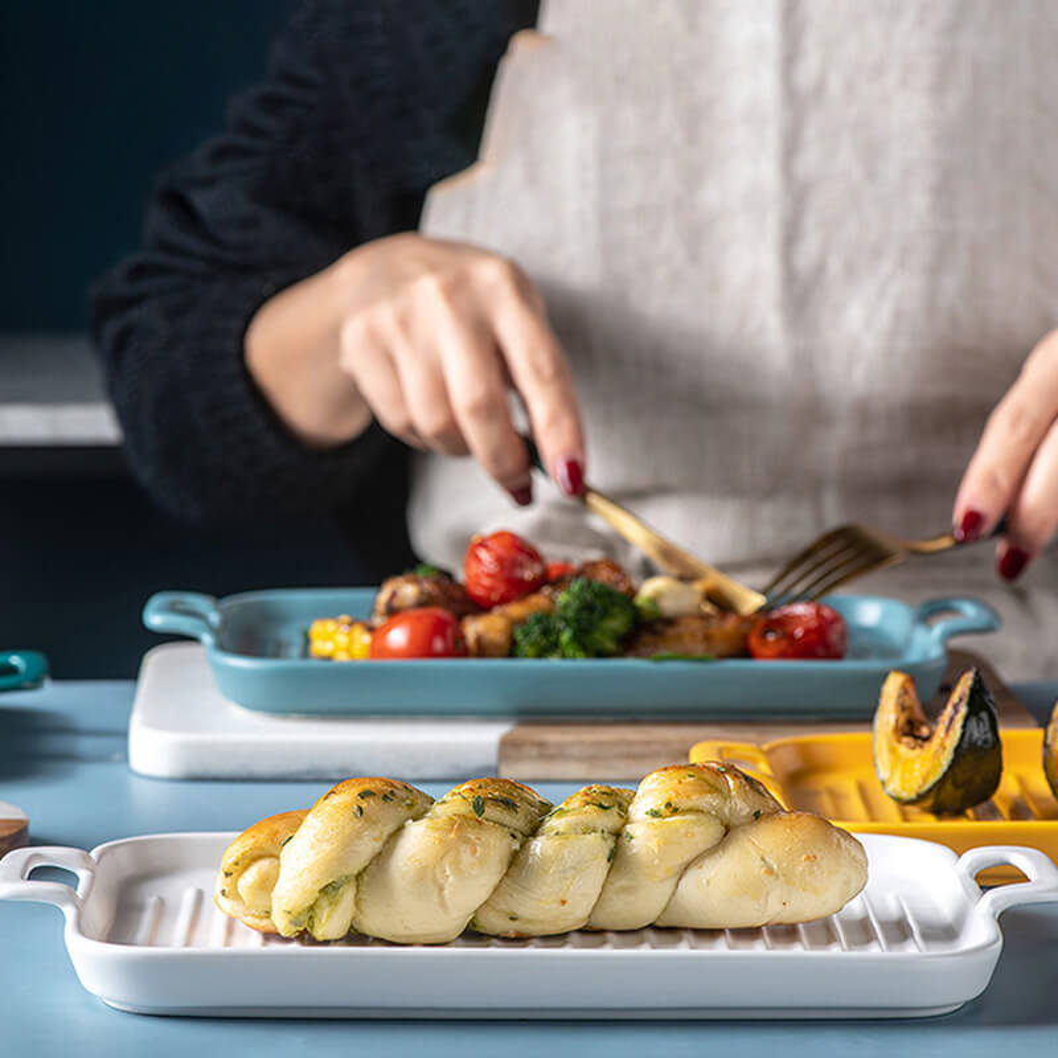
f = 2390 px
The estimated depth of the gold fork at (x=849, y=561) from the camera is 110 cm.
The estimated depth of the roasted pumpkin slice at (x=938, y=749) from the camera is 84 cm.
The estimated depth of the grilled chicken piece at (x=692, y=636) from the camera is 101 cm.
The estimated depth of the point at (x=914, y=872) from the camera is 78 cm.
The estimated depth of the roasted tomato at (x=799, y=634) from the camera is 102 cm.
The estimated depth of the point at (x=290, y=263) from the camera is 133 cm.
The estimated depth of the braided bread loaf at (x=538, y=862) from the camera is 73 cm.
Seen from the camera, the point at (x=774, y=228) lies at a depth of 129 cm.
